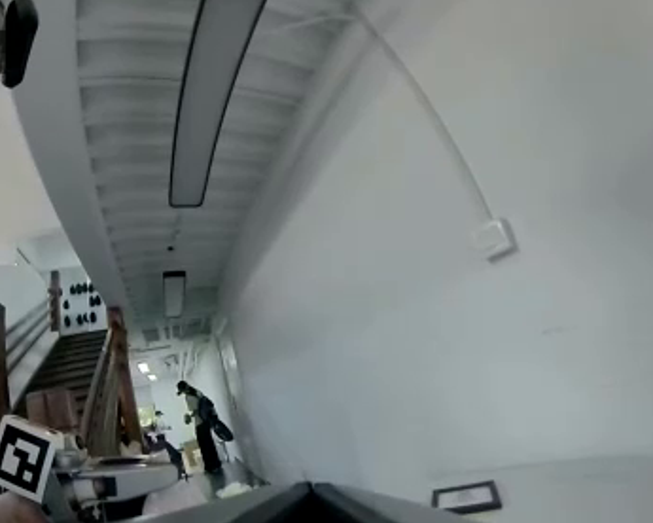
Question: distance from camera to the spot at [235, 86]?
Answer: approximately 4.7 feet

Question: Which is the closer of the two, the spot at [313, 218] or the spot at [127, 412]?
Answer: the spot at [313, 218]

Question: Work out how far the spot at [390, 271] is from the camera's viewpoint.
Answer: approximately 3.5 feet

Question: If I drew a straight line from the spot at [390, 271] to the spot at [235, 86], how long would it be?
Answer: approximately 4.1 feet

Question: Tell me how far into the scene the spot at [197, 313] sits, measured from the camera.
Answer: approximately 12.0 feet

